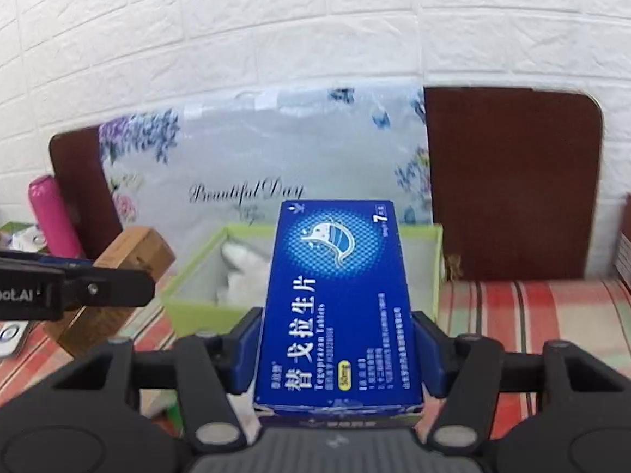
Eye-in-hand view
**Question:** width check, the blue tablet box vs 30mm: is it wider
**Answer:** yes

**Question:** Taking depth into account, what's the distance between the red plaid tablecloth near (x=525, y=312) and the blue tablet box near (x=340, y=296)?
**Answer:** 357mm

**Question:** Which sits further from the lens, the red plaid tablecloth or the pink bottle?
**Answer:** the pink bottle

